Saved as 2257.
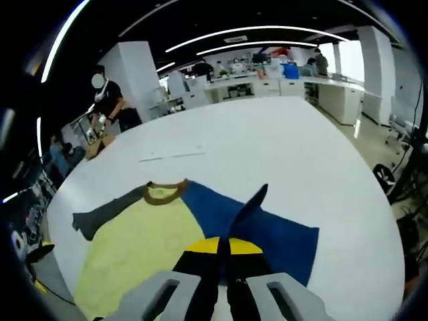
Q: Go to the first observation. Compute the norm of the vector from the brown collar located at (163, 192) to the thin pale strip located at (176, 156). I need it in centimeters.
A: About 16.1 cm.
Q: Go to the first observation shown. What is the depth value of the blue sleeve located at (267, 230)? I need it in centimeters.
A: I'd say 18.4 cm.
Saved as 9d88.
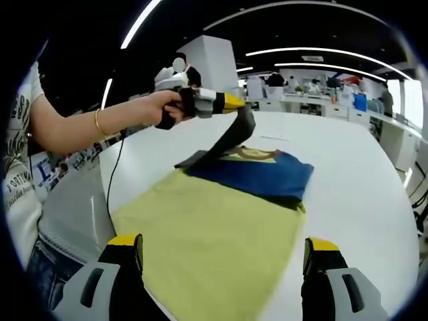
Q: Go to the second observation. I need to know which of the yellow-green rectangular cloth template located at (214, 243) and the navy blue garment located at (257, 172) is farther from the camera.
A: The navy blue garment is further.
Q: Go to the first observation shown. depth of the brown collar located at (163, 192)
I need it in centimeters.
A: 30.7 cm.
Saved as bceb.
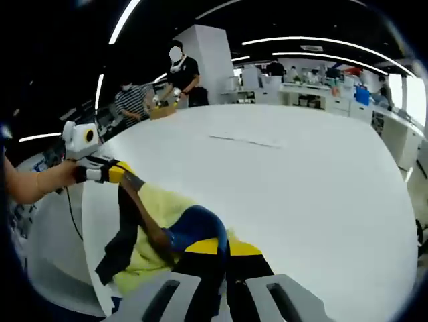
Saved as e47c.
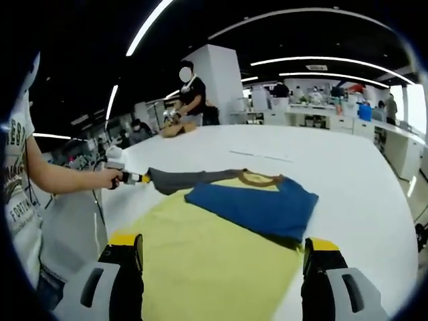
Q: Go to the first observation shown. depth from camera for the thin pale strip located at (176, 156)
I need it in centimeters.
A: Approximately 43.5 cm.
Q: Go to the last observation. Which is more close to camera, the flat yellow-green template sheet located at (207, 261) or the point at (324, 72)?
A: Closer: the flat yellow-green template sheet located at (207, 261)
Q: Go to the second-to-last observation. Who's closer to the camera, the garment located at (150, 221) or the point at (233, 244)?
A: The point at (233, 244), I think.
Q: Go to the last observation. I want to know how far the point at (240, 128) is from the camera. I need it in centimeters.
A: I'd estimate 104.1 cm.
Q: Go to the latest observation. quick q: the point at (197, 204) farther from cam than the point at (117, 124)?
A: nope
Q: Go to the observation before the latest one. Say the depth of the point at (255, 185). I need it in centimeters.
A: It's about 28.2 cm away.
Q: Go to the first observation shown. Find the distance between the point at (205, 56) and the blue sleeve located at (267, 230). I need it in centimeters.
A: Roughly 630.7 cm in a straight line.
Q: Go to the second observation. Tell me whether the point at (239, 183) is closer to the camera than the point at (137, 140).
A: yep
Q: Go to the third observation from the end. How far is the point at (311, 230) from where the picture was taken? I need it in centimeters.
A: It's roughly 17.1 cm from the lens.
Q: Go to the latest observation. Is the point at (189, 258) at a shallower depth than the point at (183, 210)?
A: yep
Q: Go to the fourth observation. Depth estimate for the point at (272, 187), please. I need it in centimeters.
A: 34.0 cm from the camera.
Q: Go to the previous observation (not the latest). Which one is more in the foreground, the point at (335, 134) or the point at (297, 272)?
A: Closer: the point at (297, 272)
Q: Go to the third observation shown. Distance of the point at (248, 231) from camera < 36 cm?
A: yep
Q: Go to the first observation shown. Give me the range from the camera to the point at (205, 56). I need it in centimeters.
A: That's 431.2 cm.
